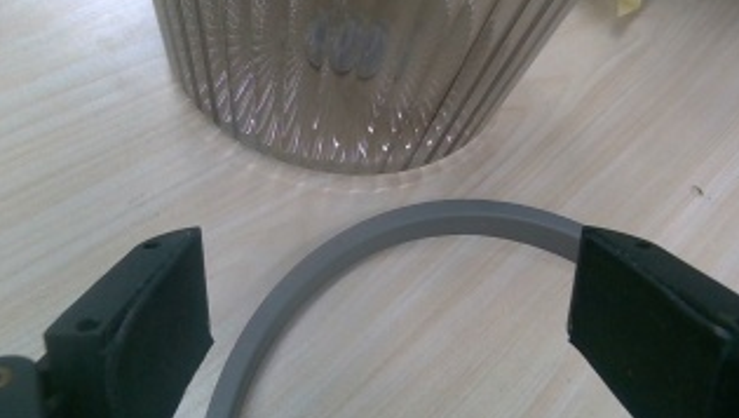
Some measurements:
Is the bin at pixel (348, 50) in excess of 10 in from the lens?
nope
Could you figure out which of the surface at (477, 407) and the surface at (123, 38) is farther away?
The surface at (123, 38) is further away.
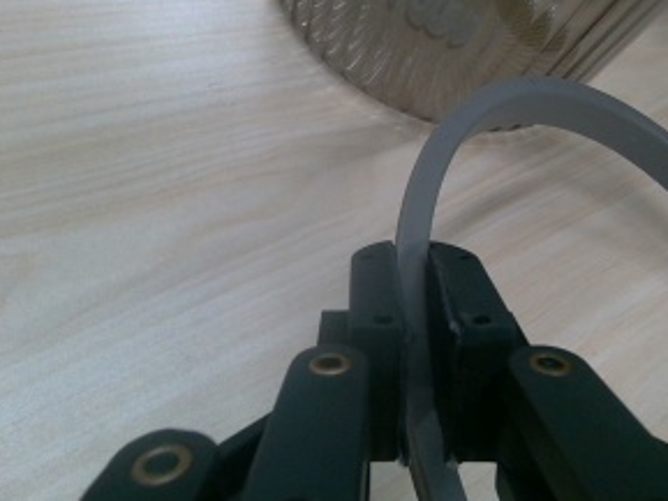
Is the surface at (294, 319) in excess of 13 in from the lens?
nope
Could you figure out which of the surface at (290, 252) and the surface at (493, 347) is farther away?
The surface at (290, 252) is further away.
